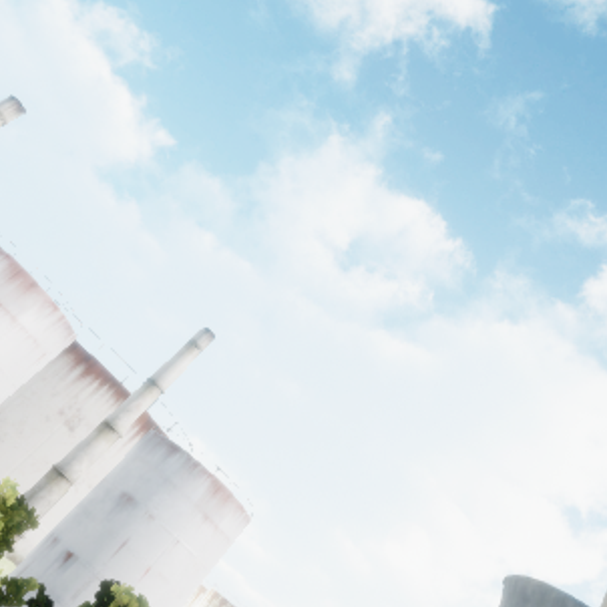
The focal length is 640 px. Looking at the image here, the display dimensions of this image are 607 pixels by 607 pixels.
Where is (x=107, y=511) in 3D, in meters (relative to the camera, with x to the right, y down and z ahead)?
(-15.92, 17.34, 58.14)

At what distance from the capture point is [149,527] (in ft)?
188

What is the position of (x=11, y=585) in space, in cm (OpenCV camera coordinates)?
(-979, 962, 2428)

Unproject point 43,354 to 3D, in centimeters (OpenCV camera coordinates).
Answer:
(-1957, 371, 5307)

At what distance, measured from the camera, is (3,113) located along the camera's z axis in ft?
165

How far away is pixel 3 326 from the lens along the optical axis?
49.4 meters

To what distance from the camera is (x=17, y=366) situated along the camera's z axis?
169 ft

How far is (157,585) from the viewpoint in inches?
2235

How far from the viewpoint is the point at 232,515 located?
60735 mm

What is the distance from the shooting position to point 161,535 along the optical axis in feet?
188

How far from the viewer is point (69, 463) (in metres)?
53.2

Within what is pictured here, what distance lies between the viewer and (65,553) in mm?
56518
